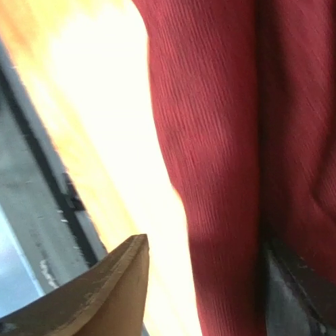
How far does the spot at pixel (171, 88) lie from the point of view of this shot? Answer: about 12.3 centimetres
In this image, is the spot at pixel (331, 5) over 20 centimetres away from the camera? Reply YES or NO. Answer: NO
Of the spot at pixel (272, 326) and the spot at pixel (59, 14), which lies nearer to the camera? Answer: the spot at pixel (272, 326)
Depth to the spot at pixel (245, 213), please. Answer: about 12.9 centimetres
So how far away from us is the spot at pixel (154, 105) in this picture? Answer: about 13.1 centimetres
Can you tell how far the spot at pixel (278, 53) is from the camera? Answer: about 12.3 centimetres
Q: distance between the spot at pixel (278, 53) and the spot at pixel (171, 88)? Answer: about 3.2 centimetres
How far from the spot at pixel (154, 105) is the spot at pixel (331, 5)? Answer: about 5.5 centimetres
